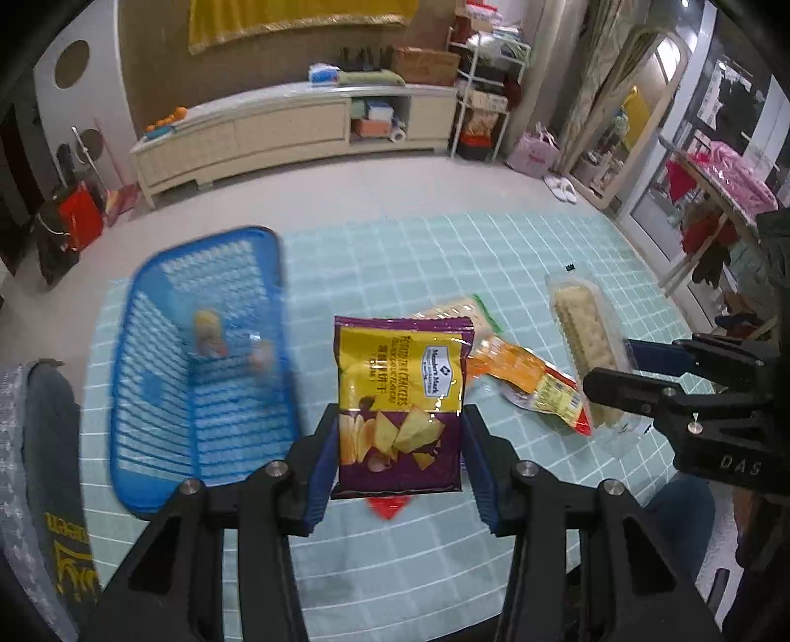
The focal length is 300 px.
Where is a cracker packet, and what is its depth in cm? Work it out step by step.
Position in the image: (401, 371)
Opposite edges: (338, 407), (461, 408)
Span in the image = sqrt((461 - 338)^2 + (408 - 407)^2) = 123 px
Actual span ≈ 4.1 cm
Depth = focal length * actual span / span in the image = 300 * 4.1 / 123 = 10.0 cm
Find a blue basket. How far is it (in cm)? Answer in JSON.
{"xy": [187, 413], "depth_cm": 28.1}
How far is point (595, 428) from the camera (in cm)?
12.9
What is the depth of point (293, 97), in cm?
99.9
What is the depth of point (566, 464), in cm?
30.0
